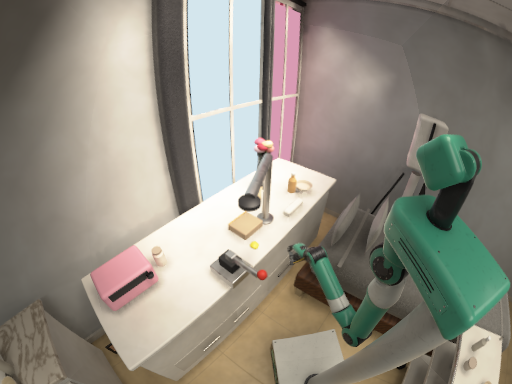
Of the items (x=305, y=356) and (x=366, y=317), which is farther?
(x=305, y=356)

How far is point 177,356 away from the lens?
984mm

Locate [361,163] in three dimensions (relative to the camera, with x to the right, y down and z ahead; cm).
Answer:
(117.3, -31.7, 219.9)

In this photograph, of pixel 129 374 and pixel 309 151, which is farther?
pixel 309 151

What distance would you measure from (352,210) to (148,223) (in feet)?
5.221

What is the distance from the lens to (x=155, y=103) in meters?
1.165

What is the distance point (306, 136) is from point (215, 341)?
231.2cm

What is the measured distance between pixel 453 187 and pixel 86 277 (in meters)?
1.694

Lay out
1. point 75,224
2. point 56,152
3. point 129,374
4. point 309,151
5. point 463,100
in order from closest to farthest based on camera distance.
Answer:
1. point 56,152
2. point 75,224
3. point 129,374
4. point 463,100
5. point 309,151

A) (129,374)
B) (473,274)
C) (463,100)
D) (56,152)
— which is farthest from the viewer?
(463,100)

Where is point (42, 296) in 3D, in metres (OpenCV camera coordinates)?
(-1.449, 0.709, 0.825)

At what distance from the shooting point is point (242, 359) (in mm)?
1330

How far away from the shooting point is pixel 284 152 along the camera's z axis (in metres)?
2.564

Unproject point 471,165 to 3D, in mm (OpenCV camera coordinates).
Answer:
(359, -44, 231)

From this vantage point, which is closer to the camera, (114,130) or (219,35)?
(114,130)

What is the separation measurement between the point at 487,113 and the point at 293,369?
2610 millimetres

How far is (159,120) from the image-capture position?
123.9cm

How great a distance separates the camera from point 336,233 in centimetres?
145.8

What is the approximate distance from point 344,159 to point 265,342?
2.036 metres

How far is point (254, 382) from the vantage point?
116.9 cm

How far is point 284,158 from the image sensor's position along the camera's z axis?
262.1cm

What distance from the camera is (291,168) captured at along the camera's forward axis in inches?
84.91

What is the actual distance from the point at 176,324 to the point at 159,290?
0.231 metres
